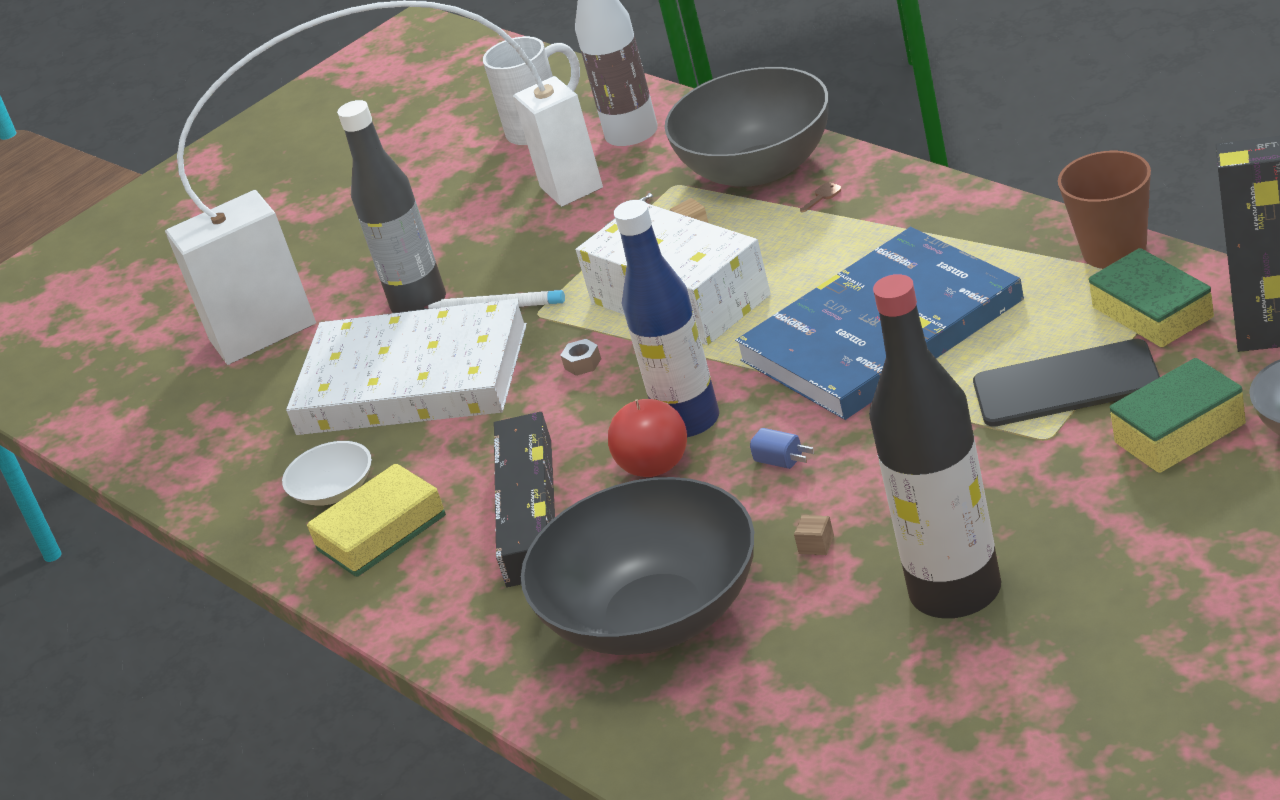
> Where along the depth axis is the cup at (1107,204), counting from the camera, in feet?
7.4 ft
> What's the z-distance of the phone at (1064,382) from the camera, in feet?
7.1 ft
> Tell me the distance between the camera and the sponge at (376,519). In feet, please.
7.2 ft
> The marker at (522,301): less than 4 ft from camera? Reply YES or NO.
NO
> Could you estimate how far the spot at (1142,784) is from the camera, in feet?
5.9 ft
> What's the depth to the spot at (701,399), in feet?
7.3 ft
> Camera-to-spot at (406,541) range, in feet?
7.3 ft
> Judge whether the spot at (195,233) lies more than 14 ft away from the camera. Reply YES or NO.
NO
